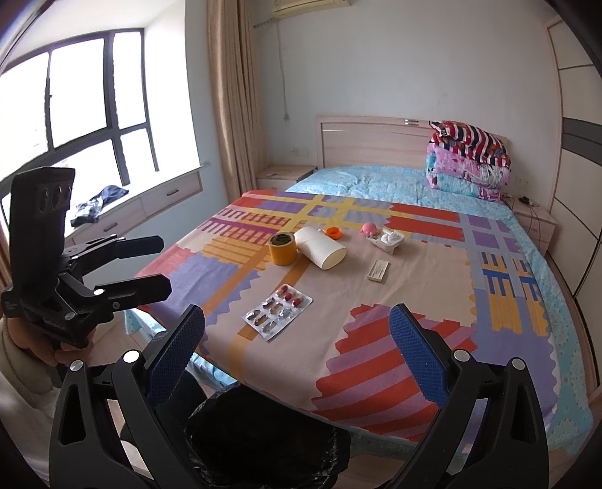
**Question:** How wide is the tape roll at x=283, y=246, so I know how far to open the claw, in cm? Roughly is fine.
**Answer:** roughly 5 centimeters

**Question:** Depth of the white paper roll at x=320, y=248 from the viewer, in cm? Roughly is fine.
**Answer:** roughly 39 centimeters

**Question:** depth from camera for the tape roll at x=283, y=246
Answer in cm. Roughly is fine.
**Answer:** roughly 39 centimeters

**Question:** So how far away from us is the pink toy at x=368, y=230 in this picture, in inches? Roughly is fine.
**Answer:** roughly 17 inches

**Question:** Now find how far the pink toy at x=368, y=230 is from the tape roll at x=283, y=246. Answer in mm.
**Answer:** roughly 177 millimeters

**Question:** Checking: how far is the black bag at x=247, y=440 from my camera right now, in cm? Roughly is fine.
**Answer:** roughly 34 centimeters

